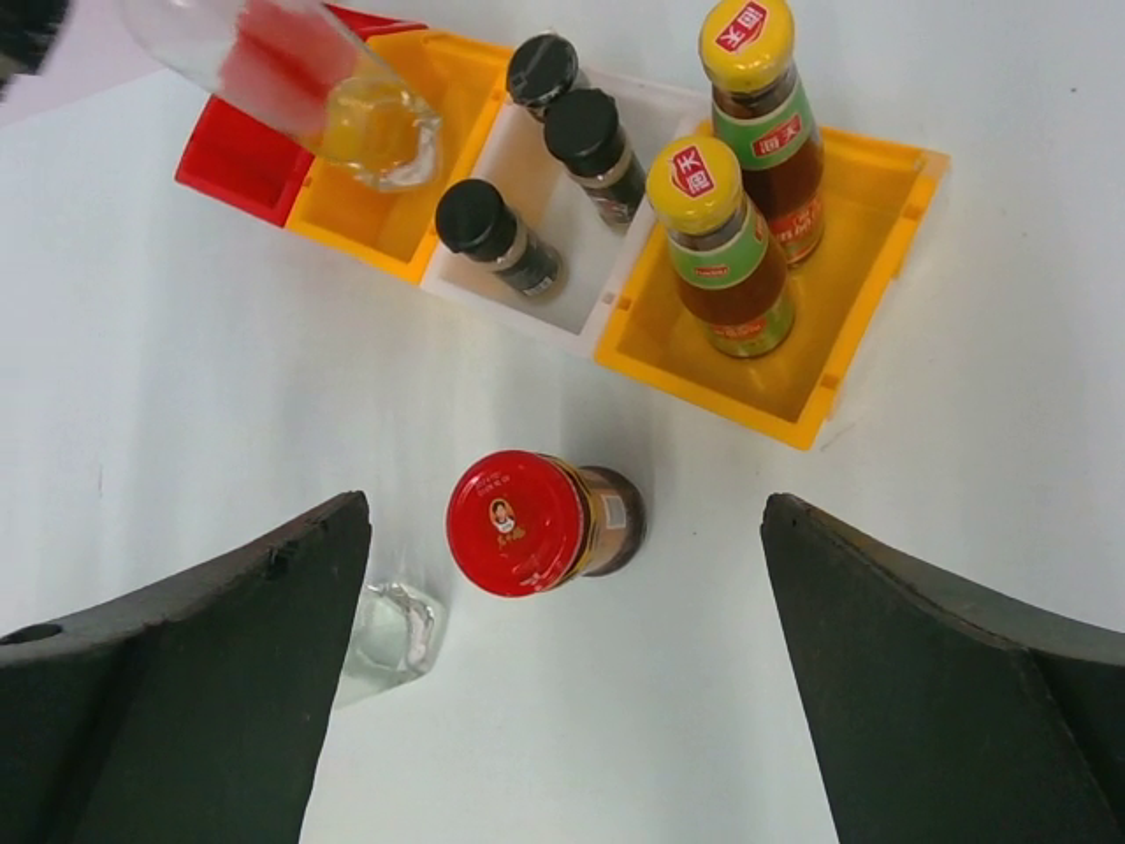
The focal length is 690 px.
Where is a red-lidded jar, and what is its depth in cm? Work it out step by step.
Position in the image: (533, 519)
Endpoints: (545, 456), (545, 589)
Size in the image = 589 - 456 = 133 px
Real size ≈ 5.8 cm
Depth = focal length · real size / size in the image = 690 · 5.8 / 133 = 30.1 cm
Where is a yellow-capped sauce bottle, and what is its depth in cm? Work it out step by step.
Position in the image: (728, 262)
Endpoints: (676, 269), (765, 225)
Size in the image = √((765 - 676)² + (269 - 225)²) = 99 px
Real size ≈ 4.0 cm
Depth = focal length · real size / size in the image = 690 · 4.0 / 99 = 27.9 cm
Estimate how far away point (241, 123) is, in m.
0.517
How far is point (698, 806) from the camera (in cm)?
39.0
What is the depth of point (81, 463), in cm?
60.5
